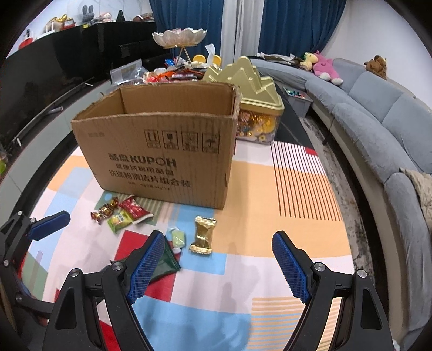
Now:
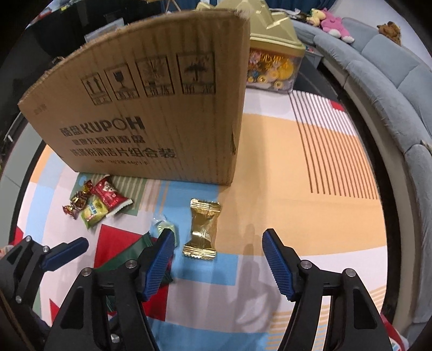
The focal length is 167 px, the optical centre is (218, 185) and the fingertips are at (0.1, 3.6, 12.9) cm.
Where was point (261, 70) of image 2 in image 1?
[250, 127]
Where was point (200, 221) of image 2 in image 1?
[202, 229]
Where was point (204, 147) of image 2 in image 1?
[209, 182]
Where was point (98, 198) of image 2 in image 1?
[124, 210]
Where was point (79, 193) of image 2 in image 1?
[107, 204]
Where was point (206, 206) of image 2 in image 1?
[206, 221]
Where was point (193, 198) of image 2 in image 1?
[197, 216]
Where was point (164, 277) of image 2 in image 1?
[172, 268]
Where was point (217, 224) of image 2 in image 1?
[212, 233]
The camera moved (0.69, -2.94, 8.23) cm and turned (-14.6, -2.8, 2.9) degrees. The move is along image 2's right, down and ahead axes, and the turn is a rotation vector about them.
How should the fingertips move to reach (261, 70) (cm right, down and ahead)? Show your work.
In image 1: (250, 127)
Lens distortion: too large to triangulate
Depth by eye: about 21.9 cm
Right of the camera: about 7.1 cm
Down from the camera: about -18.9 cm
Offset = (right, down, depth) - fingertips = (7.1, -18.9, 21.9) - (0.1, 3.6, 12.9) = (7.0, -22.5, 9.0) cm
Between the fingers? no
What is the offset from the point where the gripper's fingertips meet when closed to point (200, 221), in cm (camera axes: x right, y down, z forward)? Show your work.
In image 1: (202, 229)
Lens distortion: small
With the camera's turn undone = (202, 229) rotated by (14.6, 2.8, -2.9) degrees = (212, 186)
Parallax in y = 186 - 221 = -35 px
Pixels from centre = 186 - 185 = 1 px
Depth = (focal length * move down - pixels from centre * move ahead) / parallax = (167 * (-2.94) - 1 * 8.23) / (-35) = (-490.98 - 8.23) / (-35) = -499.21 / (-35) = 14.3 cm
Right of the camera = (x - centre x) * depth / focal length = (200 - 218) * 14.3 / 167 = -1.5 cm
Down from the camera = (y - centre y) * depth / focal length = (221 - 185) * 14.3 / 167 = 3.1 cm
Offset = (right, down, depth) - fingertips = (-1.5, 3.1, 14.3) - (0.1, 3.6, 12.9) = (-1.6, -0.5, 1.4) cm
Between the fingers? maybe
